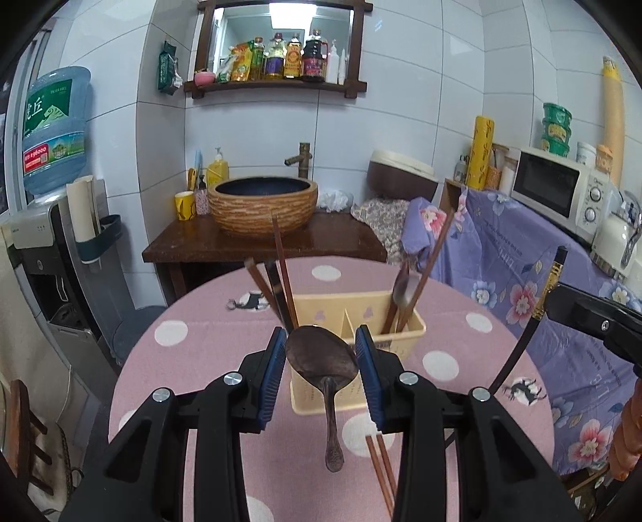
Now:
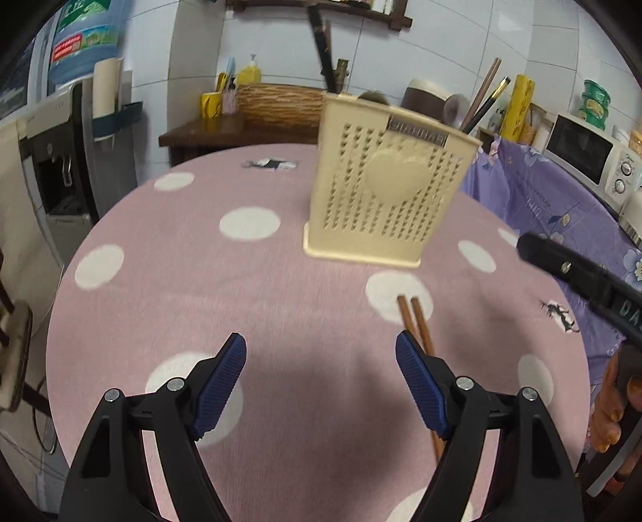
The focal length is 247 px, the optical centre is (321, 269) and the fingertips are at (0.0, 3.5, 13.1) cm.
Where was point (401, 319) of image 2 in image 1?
[369, 453]
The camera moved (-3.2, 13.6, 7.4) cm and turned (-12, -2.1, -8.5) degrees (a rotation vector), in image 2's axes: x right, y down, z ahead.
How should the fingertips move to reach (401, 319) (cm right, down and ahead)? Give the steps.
Match in image 1: (369, 453)
Lens distortion: too large to triangulate
Depth ≈ 20.6 cm
Right of the camera ≈ 7.1 cm
Down from the camera ≈ 4.4 cm
Offset = (right, down, depth) - fingertips = (7.1, 4.4, 20.6) - (0.0, 3.5, 13.1) = (7.1, 0.9, 7.5) cm
Would closing now pinch that exact spot? no
